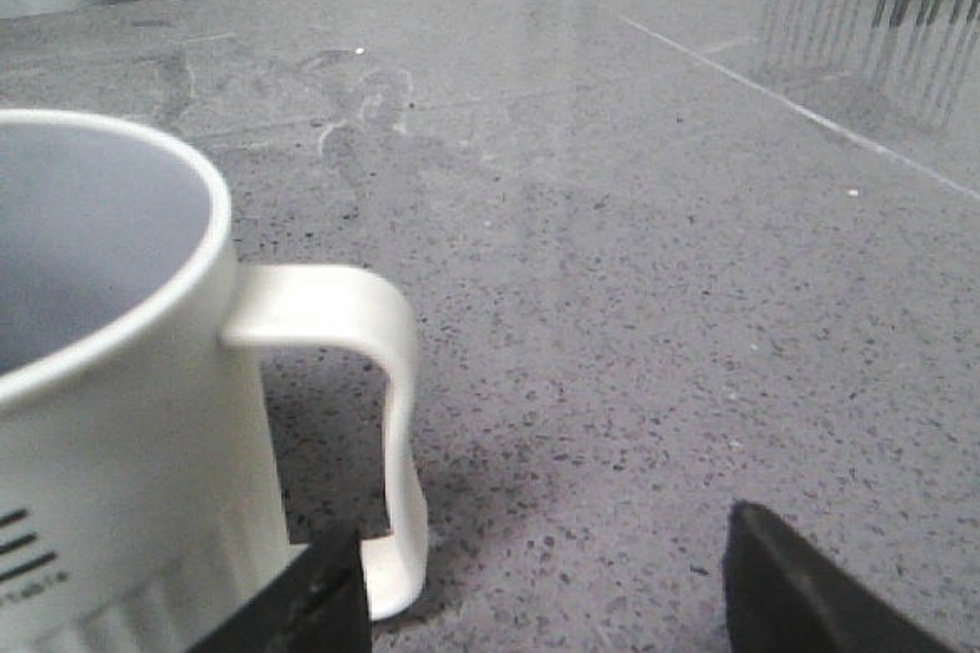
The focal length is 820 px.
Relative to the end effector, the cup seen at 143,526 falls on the left.
